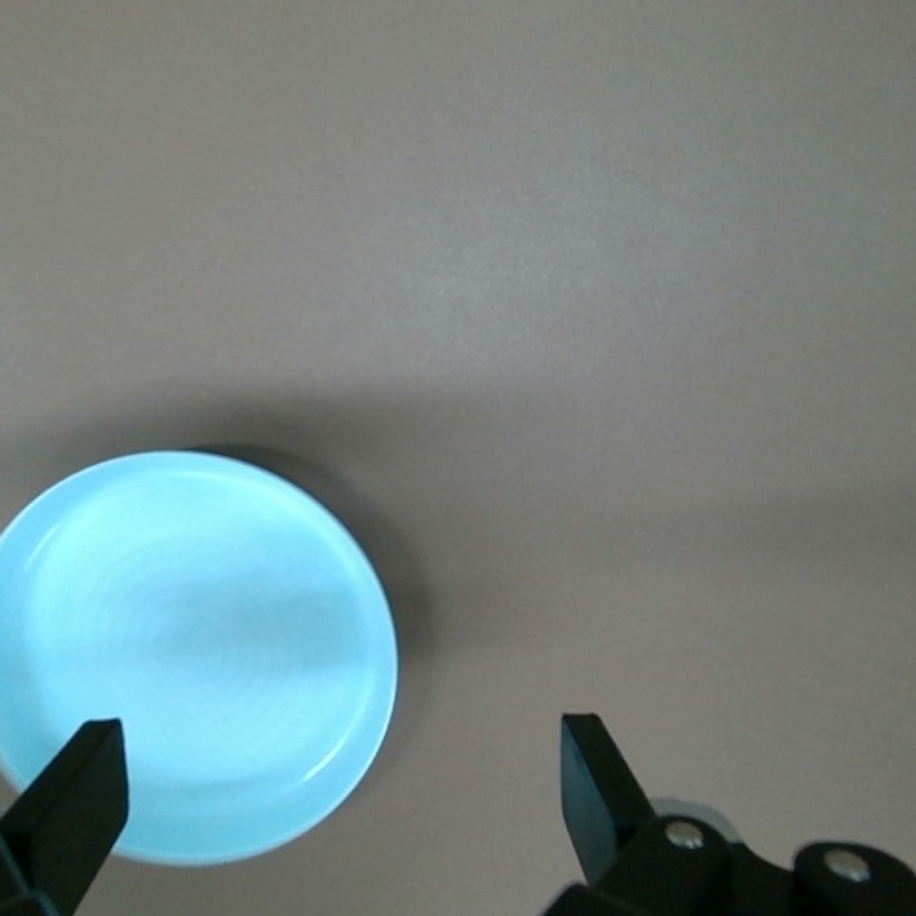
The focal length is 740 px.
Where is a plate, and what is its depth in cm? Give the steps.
Location: (178, 596)
Edges: (1, 537), (365, 771)
Size in the image = √((365 − 1)² + (771 − 537)²) = 433 px
Actual size ≈ 18.8 cm
Depth = focal length × actual size ÷ size in the image = 740 × 18.8 ÷ 433 = 32.1 cm
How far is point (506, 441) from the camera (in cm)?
32.0
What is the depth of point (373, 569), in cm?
33.0
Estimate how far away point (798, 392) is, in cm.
31.6
